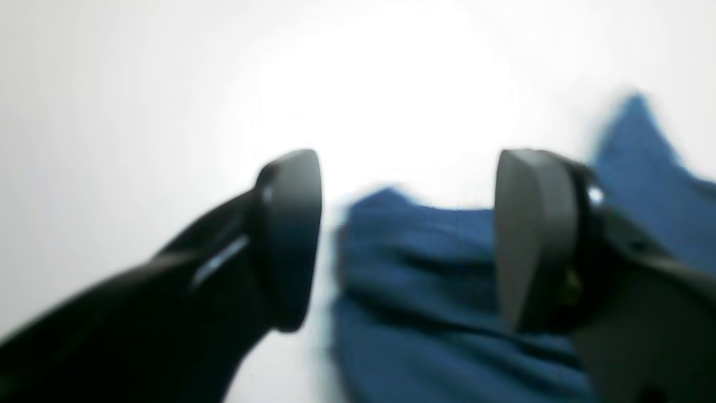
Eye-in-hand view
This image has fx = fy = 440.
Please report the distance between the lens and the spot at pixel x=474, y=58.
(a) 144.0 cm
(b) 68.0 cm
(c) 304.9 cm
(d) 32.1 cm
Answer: d
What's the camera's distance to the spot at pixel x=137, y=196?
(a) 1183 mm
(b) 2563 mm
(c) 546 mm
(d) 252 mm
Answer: d
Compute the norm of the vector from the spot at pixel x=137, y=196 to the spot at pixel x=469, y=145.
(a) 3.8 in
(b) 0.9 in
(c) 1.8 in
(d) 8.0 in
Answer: d
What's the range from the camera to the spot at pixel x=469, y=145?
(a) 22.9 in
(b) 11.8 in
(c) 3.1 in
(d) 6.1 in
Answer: b
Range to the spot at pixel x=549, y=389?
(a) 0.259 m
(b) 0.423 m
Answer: a
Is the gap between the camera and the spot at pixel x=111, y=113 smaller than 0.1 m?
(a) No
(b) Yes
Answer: a
